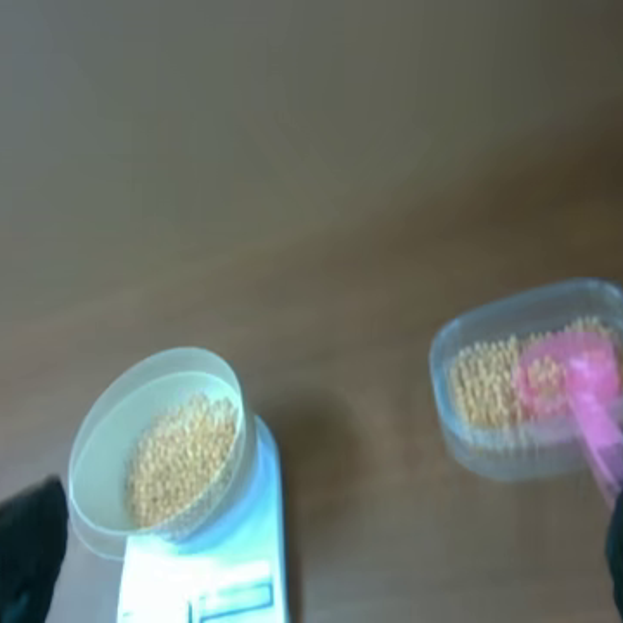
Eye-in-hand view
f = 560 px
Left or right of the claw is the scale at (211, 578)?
left
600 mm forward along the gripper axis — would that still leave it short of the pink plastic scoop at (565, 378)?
No.
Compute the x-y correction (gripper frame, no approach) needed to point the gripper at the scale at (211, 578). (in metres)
0.107 to the left; 0.322 down
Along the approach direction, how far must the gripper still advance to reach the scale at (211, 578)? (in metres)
0.255
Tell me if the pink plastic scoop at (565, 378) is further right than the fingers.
Yes.
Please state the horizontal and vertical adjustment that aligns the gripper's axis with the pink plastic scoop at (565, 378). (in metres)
0.173 to the right; 0.157 down
